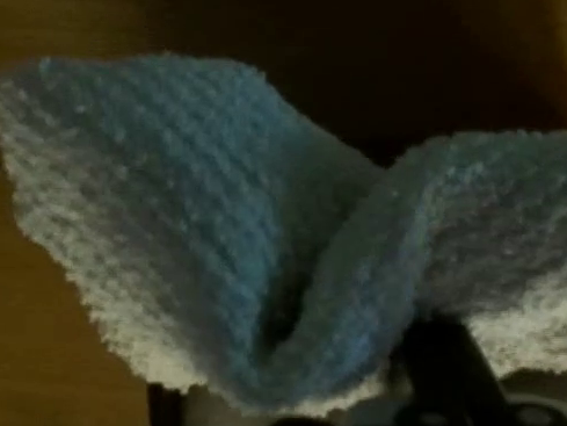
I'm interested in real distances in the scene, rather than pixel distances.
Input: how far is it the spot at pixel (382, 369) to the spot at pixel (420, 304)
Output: 18 millimetres
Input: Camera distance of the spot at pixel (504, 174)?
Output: 170 millimetres
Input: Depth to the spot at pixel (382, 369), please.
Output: 155 millimetres
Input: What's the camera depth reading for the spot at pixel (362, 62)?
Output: 307 millimetres
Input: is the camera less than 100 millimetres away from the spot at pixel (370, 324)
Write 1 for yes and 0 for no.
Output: 0
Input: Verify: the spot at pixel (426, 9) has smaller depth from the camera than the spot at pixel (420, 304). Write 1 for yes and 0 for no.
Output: 0
